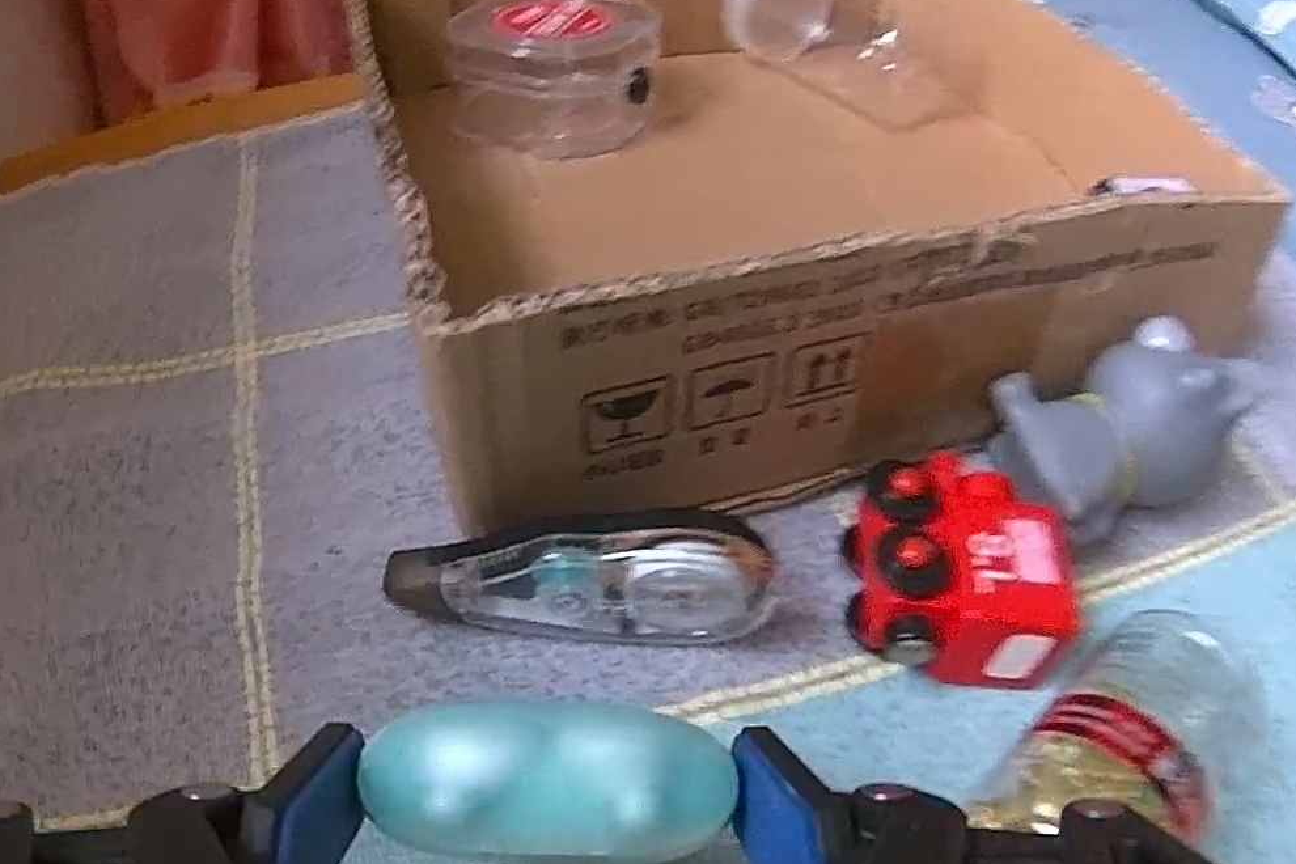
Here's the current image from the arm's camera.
[request] which way does the cardboard box @ 775,293 need to move to get to the teal capsule? left or right?
[reply] left
[request] Is the teal capsule wider than 1 cm in width?
[reply] yep
[request] The cardboard box @ 775,293 won't move. To reach it, does the teal capsule go up or down in the image?
[reply] up
[request] Relative to the teal capsule, is the cardboard box @ 775,293 closer to or farther from the camera?
[reply] farther
